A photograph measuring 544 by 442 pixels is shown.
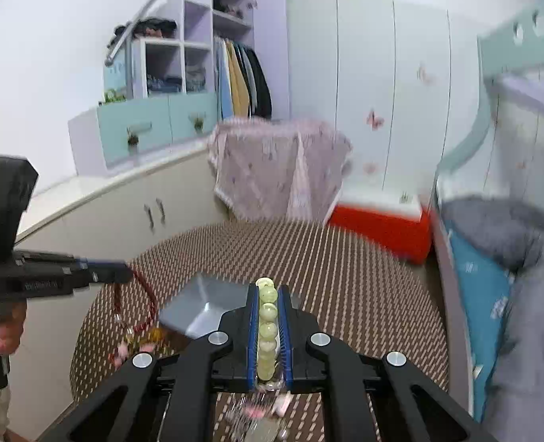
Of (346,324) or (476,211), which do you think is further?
(476,211)

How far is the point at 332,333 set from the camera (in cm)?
29.8

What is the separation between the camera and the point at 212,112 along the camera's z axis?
1240mm

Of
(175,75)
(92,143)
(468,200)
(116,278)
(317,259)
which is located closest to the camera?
(116,278)

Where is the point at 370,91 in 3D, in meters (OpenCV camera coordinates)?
(0.661, -0.869, 1.391)

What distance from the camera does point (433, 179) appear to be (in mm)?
1441

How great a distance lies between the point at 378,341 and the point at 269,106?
5.245 feet

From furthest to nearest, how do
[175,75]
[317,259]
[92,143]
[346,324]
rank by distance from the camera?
[175,75] > [92,143] > [317,259] > [346,324]

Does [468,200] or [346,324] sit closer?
[346,324]

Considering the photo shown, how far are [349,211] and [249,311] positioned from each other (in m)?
1.455

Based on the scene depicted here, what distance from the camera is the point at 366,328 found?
30.0 centimetres

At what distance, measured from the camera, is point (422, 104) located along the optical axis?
126.6 centimetres

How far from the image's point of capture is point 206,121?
1.224 metres

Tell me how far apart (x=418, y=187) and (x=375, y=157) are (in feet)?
1.249

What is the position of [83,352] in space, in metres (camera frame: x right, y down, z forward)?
(-0.273, 0.188, 0.238)

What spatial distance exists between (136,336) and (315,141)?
1141 mm

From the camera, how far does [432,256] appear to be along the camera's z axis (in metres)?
1.427

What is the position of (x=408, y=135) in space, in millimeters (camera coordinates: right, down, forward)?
(921, -581, 1409)

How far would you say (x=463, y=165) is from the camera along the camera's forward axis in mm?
1269

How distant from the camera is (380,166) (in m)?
1.587

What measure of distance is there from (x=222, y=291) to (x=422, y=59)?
5.765ft

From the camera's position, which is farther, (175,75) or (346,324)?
(175,75)

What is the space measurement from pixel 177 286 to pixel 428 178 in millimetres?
1704
